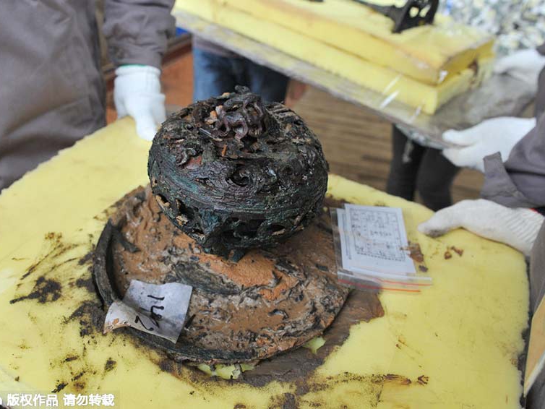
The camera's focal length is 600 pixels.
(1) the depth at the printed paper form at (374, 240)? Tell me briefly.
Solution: Estimated at 79.8 cm.
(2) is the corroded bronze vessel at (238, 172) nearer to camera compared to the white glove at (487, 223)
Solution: Yep.
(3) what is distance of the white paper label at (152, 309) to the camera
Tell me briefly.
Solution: The depth is 70.3 cm.
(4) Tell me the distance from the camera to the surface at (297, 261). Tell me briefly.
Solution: Roughly 75.4 cm from the viewpoint.
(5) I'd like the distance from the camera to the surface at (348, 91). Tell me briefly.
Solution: It's 111.1 cm away.
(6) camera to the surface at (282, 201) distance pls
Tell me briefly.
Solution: 63.5 cm, roughly.
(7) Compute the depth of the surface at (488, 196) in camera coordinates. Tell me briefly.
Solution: Looks like 81.8 cm.
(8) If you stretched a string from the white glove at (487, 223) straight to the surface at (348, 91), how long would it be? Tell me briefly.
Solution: Straight line: 41.5 cm.
